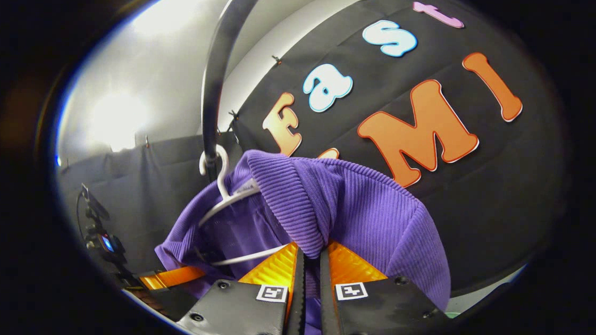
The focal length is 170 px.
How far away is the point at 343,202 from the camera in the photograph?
138 mm

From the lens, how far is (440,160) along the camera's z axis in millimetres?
427

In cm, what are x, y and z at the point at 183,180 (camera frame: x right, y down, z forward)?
(-66.2, 8.7, 82.6)

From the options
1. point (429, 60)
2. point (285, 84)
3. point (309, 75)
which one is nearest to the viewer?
point (429, 60)

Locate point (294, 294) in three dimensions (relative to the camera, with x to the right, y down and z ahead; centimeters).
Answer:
(-0.3, 7.4, 6.4)

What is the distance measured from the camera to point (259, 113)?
3.306ft

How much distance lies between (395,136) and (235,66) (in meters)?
1.58

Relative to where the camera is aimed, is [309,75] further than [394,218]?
Yes

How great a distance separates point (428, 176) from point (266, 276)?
60.4 centimetres

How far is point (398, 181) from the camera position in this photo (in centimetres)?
53.8

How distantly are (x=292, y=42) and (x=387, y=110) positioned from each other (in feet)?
2.78

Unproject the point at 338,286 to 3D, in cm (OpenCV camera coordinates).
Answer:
(1.9, 6.9, 6.5)

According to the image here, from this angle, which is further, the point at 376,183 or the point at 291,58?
the point at 291,58

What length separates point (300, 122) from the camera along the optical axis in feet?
2.63

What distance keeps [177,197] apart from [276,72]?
3.355ft

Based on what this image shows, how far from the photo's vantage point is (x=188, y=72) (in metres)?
1.07

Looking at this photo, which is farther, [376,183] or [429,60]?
[429,60]

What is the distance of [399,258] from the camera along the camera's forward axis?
0.10 m

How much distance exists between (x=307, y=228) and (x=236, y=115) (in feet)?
4.21

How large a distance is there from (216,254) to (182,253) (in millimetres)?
53

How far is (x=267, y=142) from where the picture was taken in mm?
970

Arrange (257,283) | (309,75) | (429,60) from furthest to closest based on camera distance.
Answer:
(309,75) → (429,60) → (257,283)

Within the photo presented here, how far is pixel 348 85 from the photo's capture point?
0.62 meters
